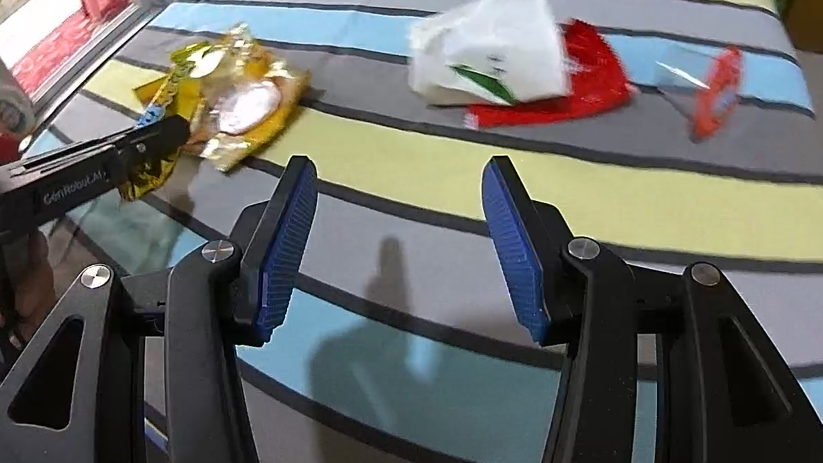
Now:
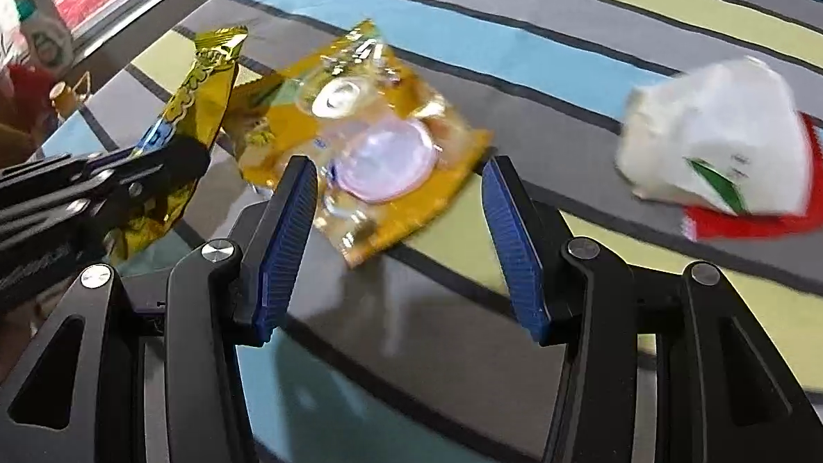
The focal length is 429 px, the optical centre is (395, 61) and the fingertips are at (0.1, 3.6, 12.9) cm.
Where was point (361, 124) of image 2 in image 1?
[234, 89]
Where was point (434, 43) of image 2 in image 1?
[290, 32]
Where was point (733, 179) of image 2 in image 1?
[495, 75]
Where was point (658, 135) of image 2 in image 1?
[419, 51]
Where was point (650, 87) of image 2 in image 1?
[421, 22]
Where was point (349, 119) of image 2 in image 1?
[226, 88]
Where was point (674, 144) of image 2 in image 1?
[431, 56]
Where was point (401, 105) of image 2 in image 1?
[258, 72]
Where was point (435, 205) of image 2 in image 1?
[275, 128]
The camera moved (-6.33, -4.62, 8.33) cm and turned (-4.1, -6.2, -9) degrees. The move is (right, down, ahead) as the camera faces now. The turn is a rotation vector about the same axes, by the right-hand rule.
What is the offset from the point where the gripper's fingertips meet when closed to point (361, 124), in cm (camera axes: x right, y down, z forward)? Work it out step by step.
In image 1: (234, 89)
Lens distortion: small
Without the rotation = (234, 89) rotated by (4.1, 6.2, 9) degrees = (285, 37)
Disparity in y = 37 − 124 = -87 px
Pixels from centre = 37 − 61 = -24 px
Depth = (focal length × move down − pixels from centre × move ahead) ÷ disparity = (429 × (-4.62) − (-24) × 8.33) ÷ (-87) = (-1981.98 − (-199.92)) ÷ (-87) = -1782.06 ÷ (-87) = 20.5 cm
Right of the camera = (x − centre x) × depth ÷ focal length = (361 − 395) × 20.5 ÷ 429 = -1.6 cm
Down from the camera = (y − centre y) × depth ÷ focal length = (124 − 61) × 20.5 ÷ 429 = 3.0 cm
From the fingertips = (right, down, depth) − fingertips = (-1.6, 3.0, 20.5) − (0.1, 3.6, 12.9) = (-1.7, -0.6, 7.6) cm
Between the fingers? no
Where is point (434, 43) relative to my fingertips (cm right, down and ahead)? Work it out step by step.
In image 1: (290, 32)
Lens distortion: small
Without the rotation = (290, 32) rotated by (4.1, 6.2, 9) degrees = (345, -10)
Disparity in x = 345 − 434 = -89 px
Pixels from centre = 345 − 395 = -50 px
Depth = (focal length × move right − pixels from centre × move ahead) ÷ disparity = (429 × (-6.33) − (-50) × 8.33) ÷ (-89) = (-2715.57 − (-416.5)) ÷ (-89) = -2299.07 ÷ (-89) = 25.8 cm
Right of the camera = (x − centre x) × depth ÷ focal length = (434 − 395) × 25.8 ÷ 429 = 2.3 cm
Down from the camera = (y − centre y) × depth ÷ focal length = (43 − 61) × 25.8 ÷ 429 = -1.1 cm
From the fingertips = (right, down, depth) − fingertips = (2.3, -1.1, 25.8) − (0.1, 3.6, 12.9) = (2.2, -4.7, 12.9) cm
Between the fingers? no
